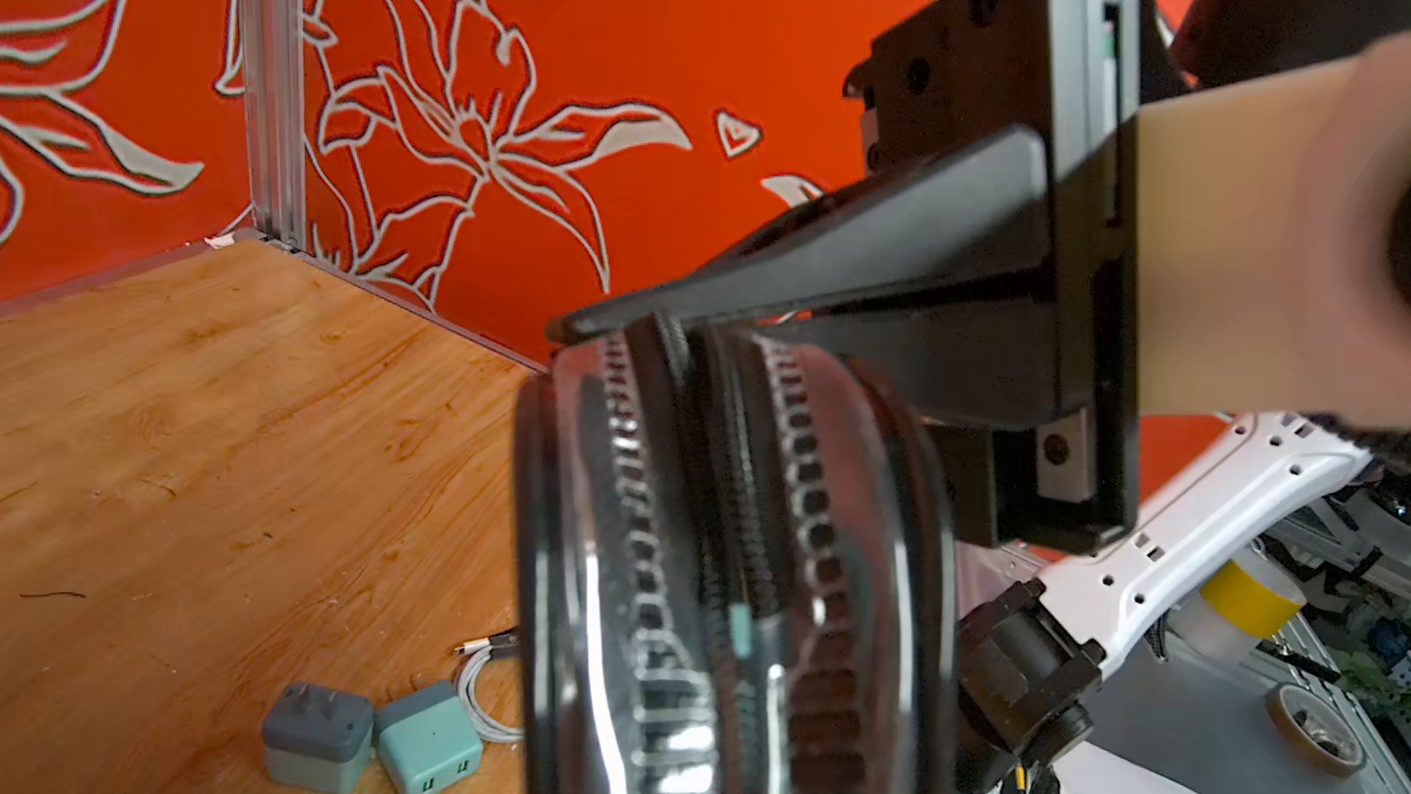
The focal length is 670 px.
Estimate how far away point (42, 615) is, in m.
0.350
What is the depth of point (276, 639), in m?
0.384
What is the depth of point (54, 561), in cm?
37.2
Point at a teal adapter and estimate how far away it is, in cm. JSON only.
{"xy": [426, 739], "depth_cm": 34.7}
